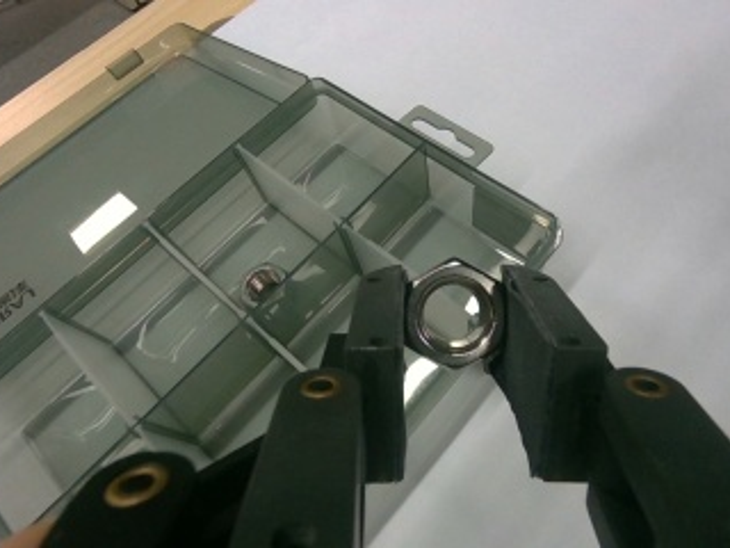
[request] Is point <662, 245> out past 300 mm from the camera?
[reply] no
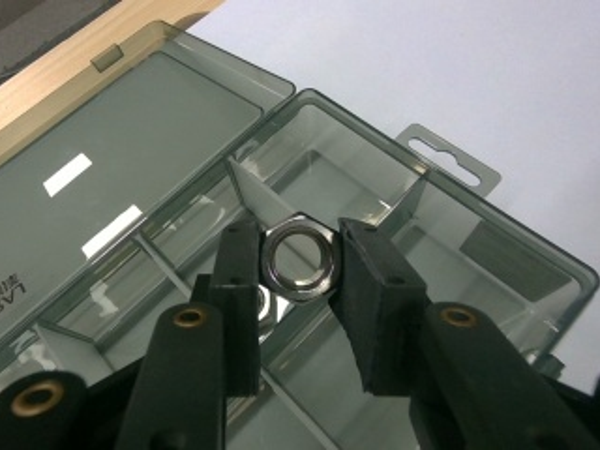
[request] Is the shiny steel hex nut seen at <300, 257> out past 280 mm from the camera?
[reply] no
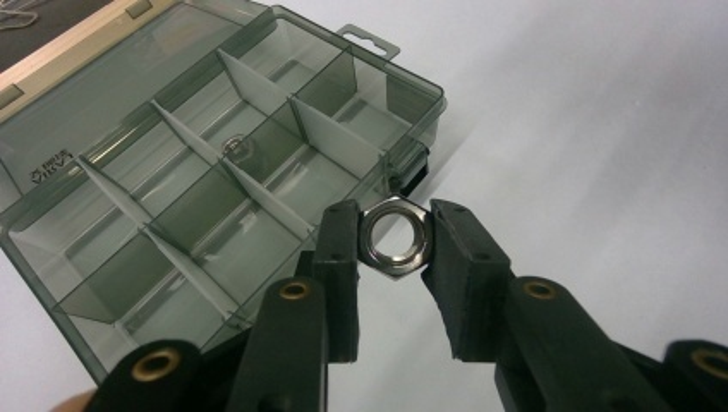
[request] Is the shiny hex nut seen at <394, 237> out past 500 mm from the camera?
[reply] no
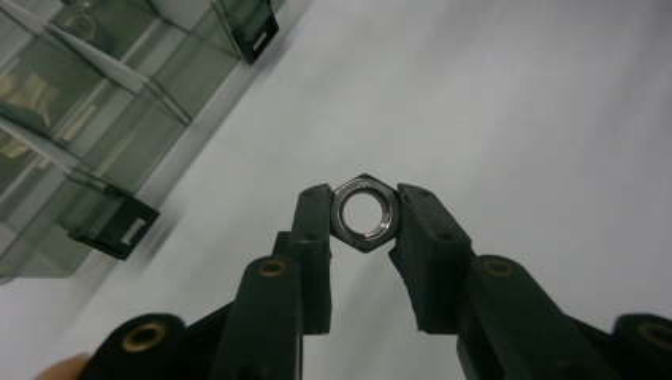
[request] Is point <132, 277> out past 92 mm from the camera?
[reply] yes
